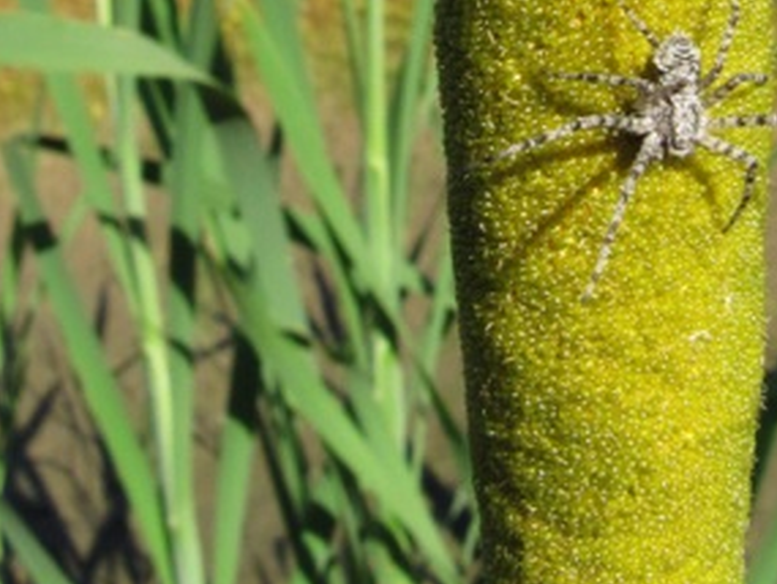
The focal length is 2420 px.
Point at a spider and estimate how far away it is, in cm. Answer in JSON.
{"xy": [674, 118], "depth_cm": 17.4}
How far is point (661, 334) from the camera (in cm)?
17.9
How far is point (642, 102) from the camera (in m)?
0.17
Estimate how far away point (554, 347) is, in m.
0.18
